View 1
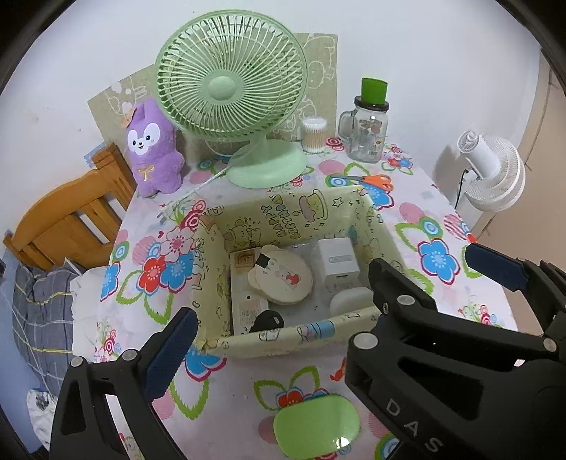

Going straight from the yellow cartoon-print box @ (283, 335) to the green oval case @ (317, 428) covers 5.3 in.
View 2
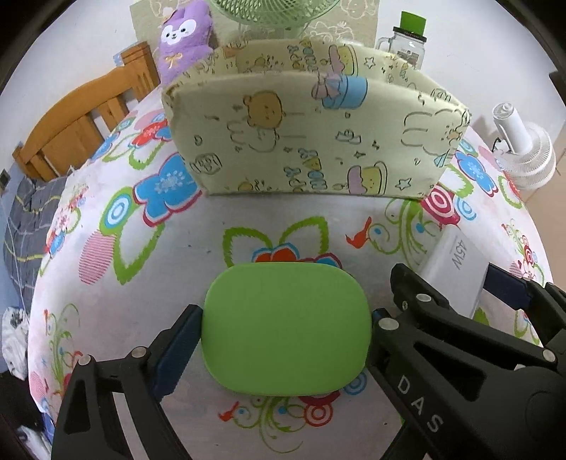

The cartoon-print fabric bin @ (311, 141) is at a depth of 4.6 in.
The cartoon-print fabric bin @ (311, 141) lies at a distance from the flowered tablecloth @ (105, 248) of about 7.8 in.
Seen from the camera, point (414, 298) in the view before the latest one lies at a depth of 2.8 in.
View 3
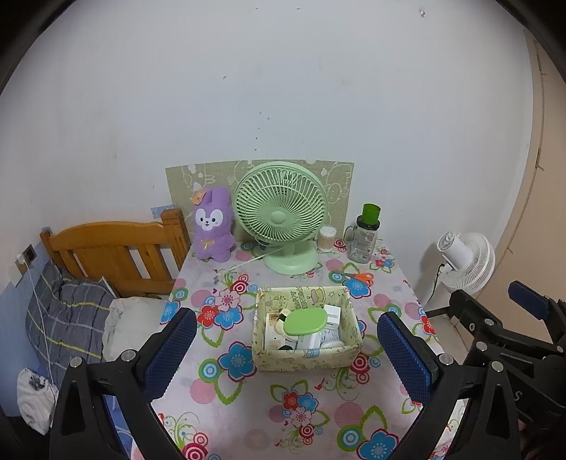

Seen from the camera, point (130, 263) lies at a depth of 30.0 in.
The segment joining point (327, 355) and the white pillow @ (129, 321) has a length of 22.8 in.
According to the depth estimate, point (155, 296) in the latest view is 33.9 in from the camera.
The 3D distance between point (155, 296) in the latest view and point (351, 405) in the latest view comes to 35.7 in.
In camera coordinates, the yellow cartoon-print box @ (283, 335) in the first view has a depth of 6.1 in.
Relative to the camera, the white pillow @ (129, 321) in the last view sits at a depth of 20.3 in.
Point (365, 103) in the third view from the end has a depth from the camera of 13.0 in.
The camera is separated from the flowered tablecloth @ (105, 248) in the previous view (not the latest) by 6.0 in.
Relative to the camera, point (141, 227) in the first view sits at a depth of 14.9 in.
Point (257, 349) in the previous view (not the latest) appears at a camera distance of 3.9 in.
